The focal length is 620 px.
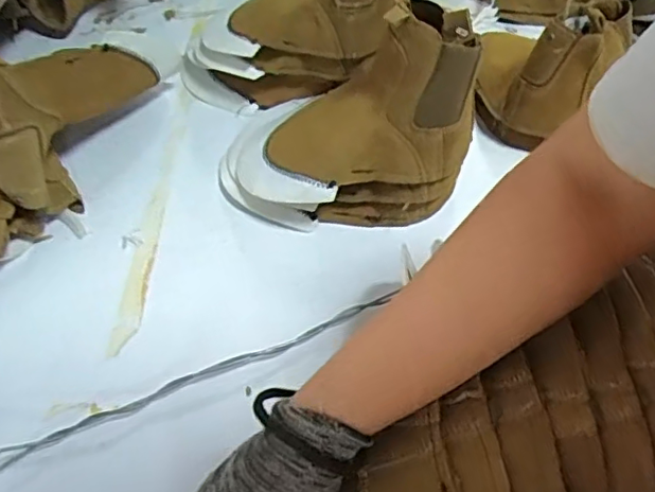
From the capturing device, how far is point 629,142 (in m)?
0.282

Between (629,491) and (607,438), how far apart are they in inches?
1.26

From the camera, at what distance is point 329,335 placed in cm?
55.4

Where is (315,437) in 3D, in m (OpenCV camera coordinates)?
(-0.005, 0.099, 0.340)

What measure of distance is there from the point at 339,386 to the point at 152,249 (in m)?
0.328

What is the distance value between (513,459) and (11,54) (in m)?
0.796

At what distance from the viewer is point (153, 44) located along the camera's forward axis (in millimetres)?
859

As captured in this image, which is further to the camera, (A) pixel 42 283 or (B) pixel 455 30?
(A) pixel 42 283

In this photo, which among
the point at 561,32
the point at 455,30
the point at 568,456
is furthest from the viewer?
the point at 561,32

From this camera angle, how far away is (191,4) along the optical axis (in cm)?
88.2

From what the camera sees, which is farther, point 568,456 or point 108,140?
point 108,140

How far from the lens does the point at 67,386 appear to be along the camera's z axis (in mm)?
538

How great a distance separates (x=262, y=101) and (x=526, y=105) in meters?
0.301

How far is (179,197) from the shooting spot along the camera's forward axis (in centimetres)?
65.9

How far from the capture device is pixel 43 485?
497 mm

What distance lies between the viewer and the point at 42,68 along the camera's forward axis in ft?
1.946

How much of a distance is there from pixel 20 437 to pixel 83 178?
0.262 metres

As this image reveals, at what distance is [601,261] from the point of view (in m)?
0.345

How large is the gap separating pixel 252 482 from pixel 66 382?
0.840ft

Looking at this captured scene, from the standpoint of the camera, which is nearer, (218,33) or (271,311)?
(271,311)

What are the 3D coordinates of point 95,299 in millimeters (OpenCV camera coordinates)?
(-206, 46, 598)

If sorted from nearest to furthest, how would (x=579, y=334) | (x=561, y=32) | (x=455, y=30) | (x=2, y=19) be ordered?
(x=579, y=334) < (x=455, y=30) < (x=561, y=32) < (x=2, y=19)

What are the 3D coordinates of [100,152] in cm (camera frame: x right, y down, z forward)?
(-24.0, -10.2, 69.0)
